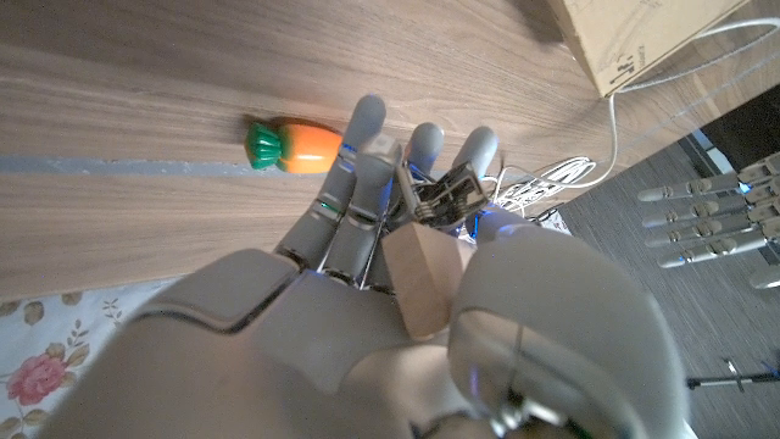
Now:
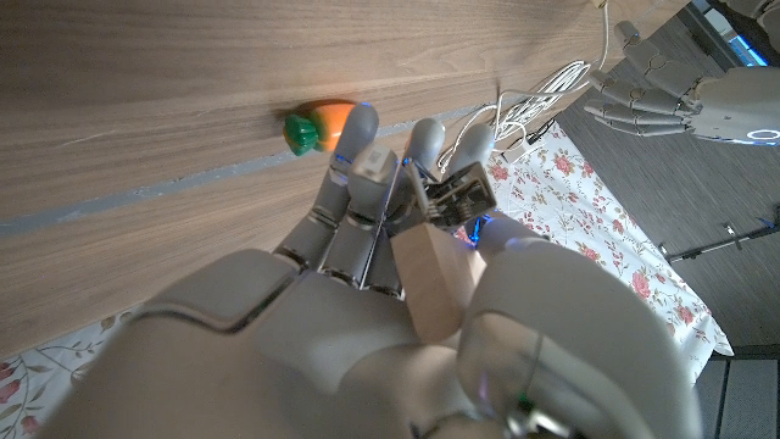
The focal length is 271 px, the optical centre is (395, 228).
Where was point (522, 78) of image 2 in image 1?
[525, 158]
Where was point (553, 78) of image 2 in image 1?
[557, 167]
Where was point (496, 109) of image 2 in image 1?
[496, 182]
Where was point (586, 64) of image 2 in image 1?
[591, 162]
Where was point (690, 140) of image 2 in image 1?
[690, 263]
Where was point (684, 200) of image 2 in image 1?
[683, 323]
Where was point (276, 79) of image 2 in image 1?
[242, 80]
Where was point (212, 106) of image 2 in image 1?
[159, 88]
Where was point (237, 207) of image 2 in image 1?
[187, 212]
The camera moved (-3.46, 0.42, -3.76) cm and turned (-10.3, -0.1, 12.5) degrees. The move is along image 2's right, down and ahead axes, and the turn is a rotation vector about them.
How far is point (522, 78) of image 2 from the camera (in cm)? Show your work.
Same point in image 1: (525, 158)
Lens distortion: small, but non-square pixels can throw off triangulation
Depth ≈ 46.1 cm
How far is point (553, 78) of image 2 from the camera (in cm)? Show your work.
Same point in image 1: (557, 167)
Lens distortion: small, but non-square pixels can throw off triangulation
Depth ≈ 53.3 cm
